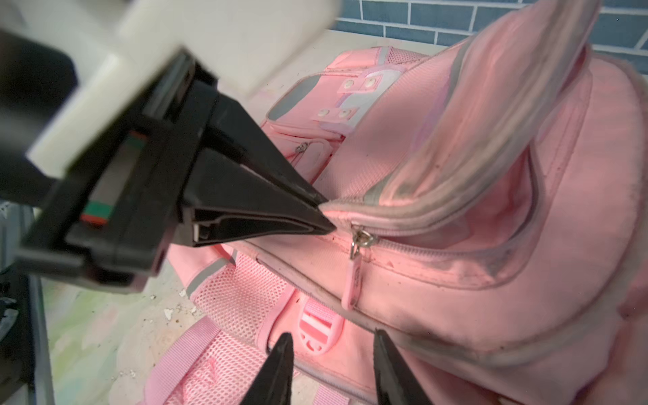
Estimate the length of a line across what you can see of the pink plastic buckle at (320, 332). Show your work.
Actual size ≈ 2.6 cm
Endpoints: (299, 319), (336, 342)
Size in the image = √((336 - 299)² + (342 - 319)²) = 44 px
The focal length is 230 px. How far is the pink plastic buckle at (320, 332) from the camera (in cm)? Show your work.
Distance = focal length × actual size / size in the image = 230 × 2.6 / 44 = 13.6 cm
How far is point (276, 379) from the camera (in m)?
0.068
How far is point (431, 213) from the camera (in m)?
0.089
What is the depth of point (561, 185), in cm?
11.8
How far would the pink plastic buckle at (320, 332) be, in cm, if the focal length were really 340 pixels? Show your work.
Distance = focal length × actual size / size in the image = 340 × 2.6 / 44 = 20.1 cm
